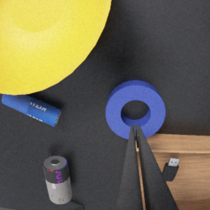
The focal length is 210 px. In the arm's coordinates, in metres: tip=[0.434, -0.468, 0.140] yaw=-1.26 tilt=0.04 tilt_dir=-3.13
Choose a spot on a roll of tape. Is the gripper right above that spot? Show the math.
Roll of tape: at (133, 93)
Spot straight below the gripper: (132, 102)
Offset right in the image ≈ 0.000 m
Offset up in the image ≈ 0.017 m
Image right, in the arm's axes = (cos(yaw), sin(yaw)) = (cos(-1.26), sin(-1.26)) = (0.306, -0.952)
Image up, in the arm's axes = (-sin(yaw), cos(yaw)) = (0.952, 0.306)
Move = offset right × image right + offset up × image up = 0.000 × (0.306, -0.952) + 0.017 × (0.952, 0.306) = (0.016, 0.005) m
Goal = tip + move = (0.434, -0.468) + (0.016, 0.005) = (0.450, -0.463) m
Length of the move = √(0.016² + 0.005²) = 0.017 m
Lined up (within 0.02 m)? 0.017 < 0.02, so yes
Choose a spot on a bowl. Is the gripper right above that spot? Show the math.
Bowl: at (23, 15)
Spot straight below the gripper: (132, 102)
Offset right in the image ≈ -0.116 m
Offset up in the image ≈ 0.102 m
Image right, in the arm's axes = (cos(yaw), sin(yaw)) = (cos(-1.26), sin(-1.26)) = (0.306, -0.952)
Image up, in the arm's axes = (-sin(yaw), cos(yaw)) = (0.952, 0.306)
Move = offset right × image right + offset up × image up = -0.116 × (0.306, -0.952) + 0.102 × (0.952, 0.306) = (0.062, 0.142) m
Goal = tip + move = (0.434, -0.468) + (0.062, 0.142) = (0.496, -0.326) m
Length of the move = √(0.062² + 0.142²) = 0.155 m
Lined up (within 0.02 m)? 0.155 ≥ 0.02, so no
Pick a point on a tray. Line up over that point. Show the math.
Tray: at (201, 171)
Spot straight below the gripper: (132, 102)
Offset right in the image ≈ 0.098 m
Offset up in the image ≈ -0.102 m
Image right, in the arm's axes = (cos(yaw), sin(yaw)) = (cos(-1.26), sin(-1.26)) = (0.306, -0.952)
Image up, in the arm's axes = (-sin(yaw), cos(yaw)) = (0.952, 0.306)
Move = offset right × image right + offset up × image up = 0.098 × (0.306, -0.952) + (-0.102) × (0.952, 0.306) = (-0.067, -0.125) m
Goal = tip + move = (0.434, -0.468) + (-0.067, -0.125) = (0.367, -0.593) m
Length of the move = √((-0.067)² + (-0.125)²) = 0.142 m
Lined up already (within 0.02 m)? 0.142 ≥ 0.02, so no
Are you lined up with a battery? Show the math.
Battery: at (33, 107)
Spot straight below the gripper: (132, 102)
Offset right in the image ≈ -0.110 m
Offset up in the image ≈ 0.002 m
Image right, in the arm's axes = (cos(yaw), sin(yaw)) = (cos(-1.26), sin(-1.26)) = (0.306, -0.952)
Image up, in the arm's axes = (-sin(yaw), cos(yaw)) = (0.952, 0.306)
Move = offset right × image right + offset up × image up = -0.110 × (0.306, -0.952) + 0.002 × (0.952, 0.306) = (-0.032, 0.105) m
Goal = tip + move = (0.434, -0.468) + (-0.032, 0.105) = (0.402, -0.363) m
Length of the move = √((-0.032)² + 0.105²) = 0.110 m
Lined up (within 0.02 m)? 0.110 ≥ 0.02, so no
